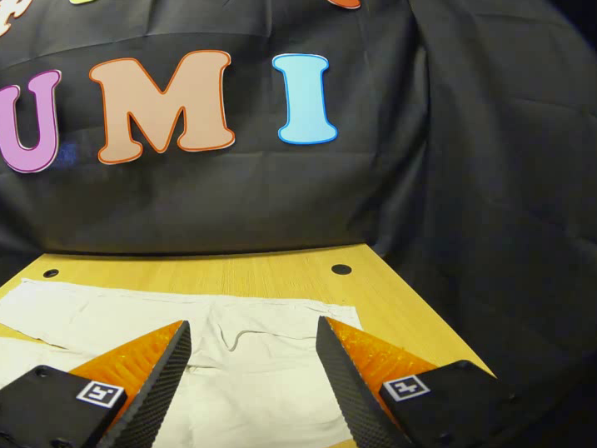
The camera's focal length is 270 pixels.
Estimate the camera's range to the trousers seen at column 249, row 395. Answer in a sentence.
By my estimate, the trousers seen at column 249, row 395 are 299 millimeters from the camera.
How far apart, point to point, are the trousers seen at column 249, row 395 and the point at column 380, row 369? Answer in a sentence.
The vector from the trousers seen at column 249, row 395 to the point at column 380, row 369 has a length of 300 millimeters.
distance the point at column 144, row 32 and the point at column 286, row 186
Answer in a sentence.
The distance separating the point at column 144, row 32 and the point at column 286, row 186 is roughly 610 millimeters.
